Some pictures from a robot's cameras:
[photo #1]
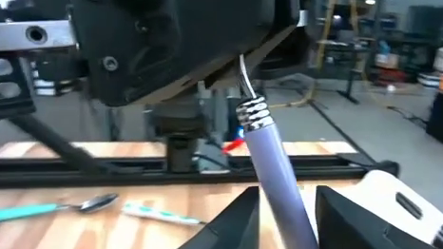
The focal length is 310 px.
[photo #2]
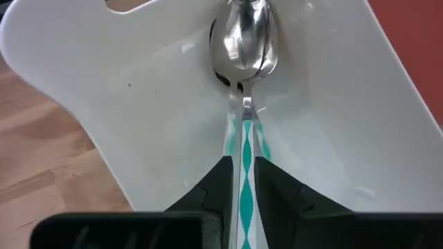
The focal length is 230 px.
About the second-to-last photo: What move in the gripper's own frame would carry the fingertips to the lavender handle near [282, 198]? Head 0.5 centimeters to the left, 0.5 centimeters up and 0.6 centimeters back.
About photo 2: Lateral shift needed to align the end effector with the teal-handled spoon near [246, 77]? For the teal-handled spoon near [246, 77]: 0.4 centimeters to the right.
